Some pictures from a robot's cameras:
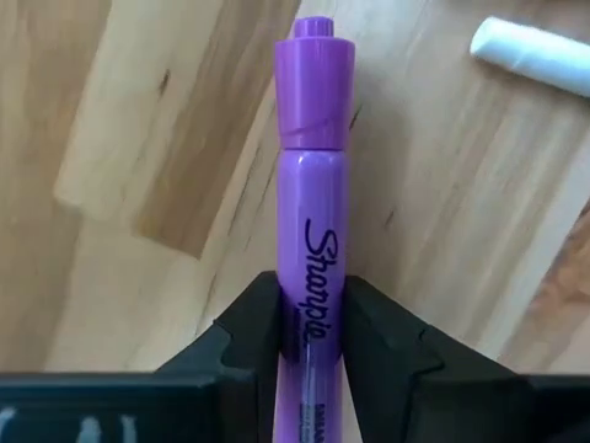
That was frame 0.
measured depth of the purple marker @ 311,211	84 millimetres
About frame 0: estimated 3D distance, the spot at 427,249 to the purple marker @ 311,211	31 millimetres
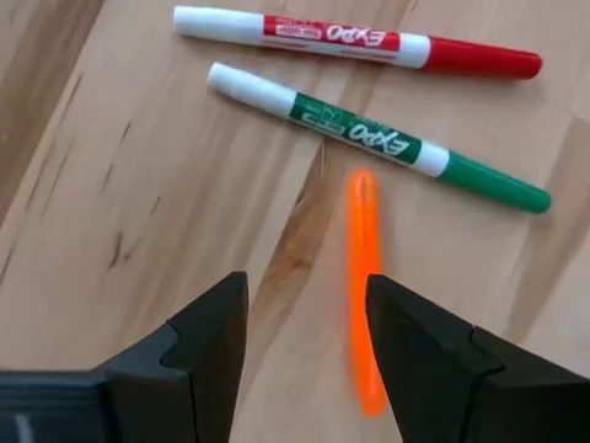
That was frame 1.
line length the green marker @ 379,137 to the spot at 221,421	105 millimetres
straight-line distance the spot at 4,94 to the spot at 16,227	43 millimetres
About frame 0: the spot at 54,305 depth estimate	103 millimetres
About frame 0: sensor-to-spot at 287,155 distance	85 millimetres
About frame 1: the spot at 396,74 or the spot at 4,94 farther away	the spot at 396,74
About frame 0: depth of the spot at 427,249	96 millimetres
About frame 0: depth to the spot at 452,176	93 millimetres
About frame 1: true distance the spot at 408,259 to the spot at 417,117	55 millimetres
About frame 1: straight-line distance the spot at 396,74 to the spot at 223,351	124 millimetres
